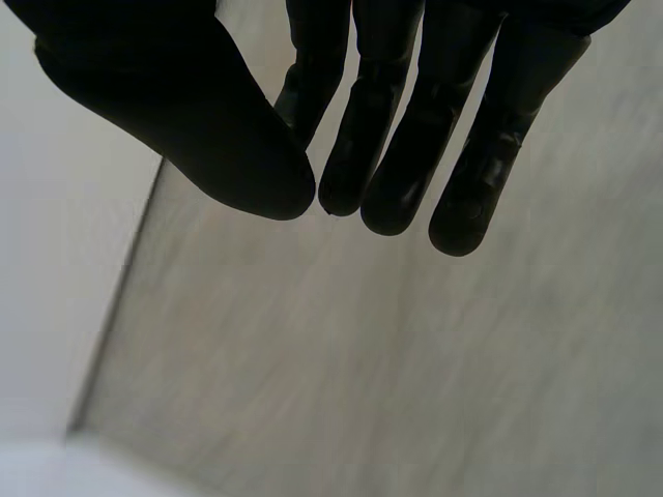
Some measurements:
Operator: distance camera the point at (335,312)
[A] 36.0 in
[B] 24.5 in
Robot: B
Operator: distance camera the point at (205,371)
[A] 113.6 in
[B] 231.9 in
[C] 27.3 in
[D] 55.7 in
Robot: C
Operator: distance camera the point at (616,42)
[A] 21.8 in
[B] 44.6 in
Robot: A
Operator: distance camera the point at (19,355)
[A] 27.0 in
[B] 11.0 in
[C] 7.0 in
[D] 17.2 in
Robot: A
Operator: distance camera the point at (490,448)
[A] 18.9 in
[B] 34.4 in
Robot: A
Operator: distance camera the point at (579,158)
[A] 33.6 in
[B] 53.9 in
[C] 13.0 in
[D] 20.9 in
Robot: D
